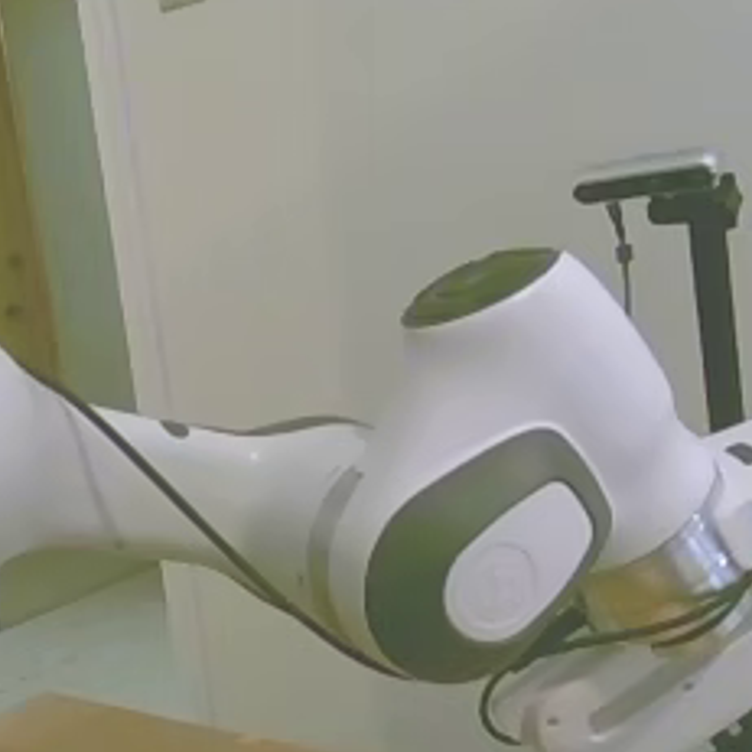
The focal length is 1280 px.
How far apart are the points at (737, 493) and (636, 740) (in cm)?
12.8
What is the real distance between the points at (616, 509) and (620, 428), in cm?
3.5
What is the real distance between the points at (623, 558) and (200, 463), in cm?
18.5
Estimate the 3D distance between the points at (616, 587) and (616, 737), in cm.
8.8
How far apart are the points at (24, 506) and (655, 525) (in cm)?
25.8
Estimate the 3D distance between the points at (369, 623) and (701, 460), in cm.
16.3
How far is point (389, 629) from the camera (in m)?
0.490
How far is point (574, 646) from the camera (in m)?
0.588
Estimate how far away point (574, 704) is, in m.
0.583
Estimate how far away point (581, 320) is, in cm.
49.4
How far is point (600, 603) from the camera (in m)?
0.556
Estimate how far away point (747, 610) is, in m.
0.581
